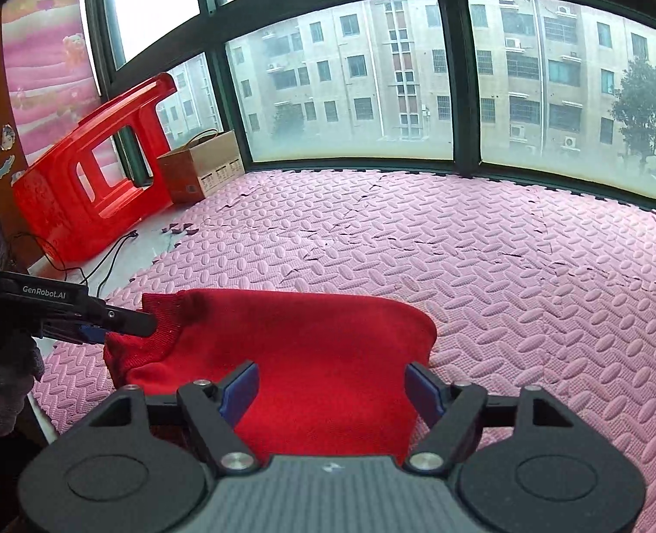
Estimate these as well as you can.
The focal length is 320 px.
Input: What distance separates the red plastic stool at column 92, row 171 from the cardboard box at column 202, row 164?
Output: 0.517 metres
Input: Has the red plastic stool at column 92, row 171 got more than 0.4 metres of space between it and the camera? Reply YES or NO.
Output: YES
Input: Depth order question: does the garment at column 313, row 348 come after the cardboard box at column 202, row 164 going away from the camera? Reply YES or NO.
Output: NO
